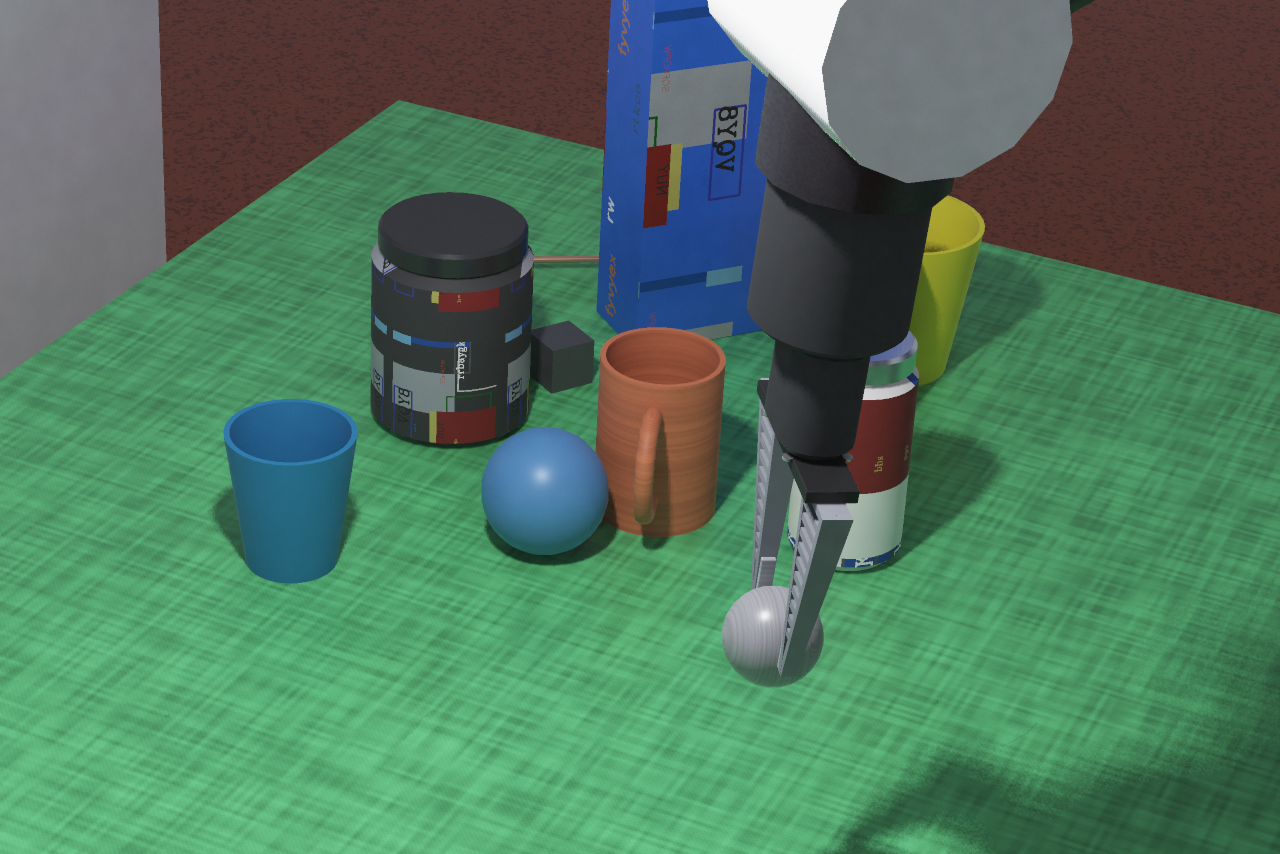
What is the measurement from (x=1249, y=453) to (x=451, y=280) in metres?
0.466

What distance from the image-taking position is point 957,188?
4.179 m

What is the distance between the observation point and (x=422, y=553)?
158.5 cm

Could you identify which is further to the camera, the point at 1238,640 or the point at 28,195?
the point at 28,195

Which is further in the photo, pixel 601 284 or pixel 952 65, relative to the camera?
pixel 601 284

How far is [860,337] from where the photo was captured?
1.165 m

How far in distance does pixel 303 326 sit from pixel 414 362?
0.543ft

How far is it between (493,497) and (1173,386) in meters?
0.454

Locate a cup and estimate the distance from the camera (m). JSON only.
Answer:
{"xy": [291, 485], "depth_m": 1.516}

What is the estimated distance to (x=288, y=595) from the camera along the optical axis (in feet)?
5.067

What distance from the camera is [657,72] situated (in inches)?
66.96

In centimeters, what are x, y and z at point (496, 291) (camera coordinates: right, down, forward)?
(-7.7, -7.3, 163.6)

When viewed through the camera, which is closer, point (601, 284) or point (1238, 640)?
point (1238, 640)

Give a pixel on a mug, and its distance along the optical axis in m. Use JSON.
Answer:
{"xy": [660, 429], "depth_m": 1.578}

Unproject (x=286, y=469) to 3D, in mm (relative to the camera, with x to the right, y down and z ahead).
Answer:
(-176, 21, 1509)

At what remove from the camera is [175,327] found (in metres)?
1.789

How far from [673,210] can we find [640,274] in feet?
0.140

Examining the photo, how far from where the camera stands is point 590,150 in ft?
6.677

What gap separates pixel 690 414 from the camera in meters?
1.578
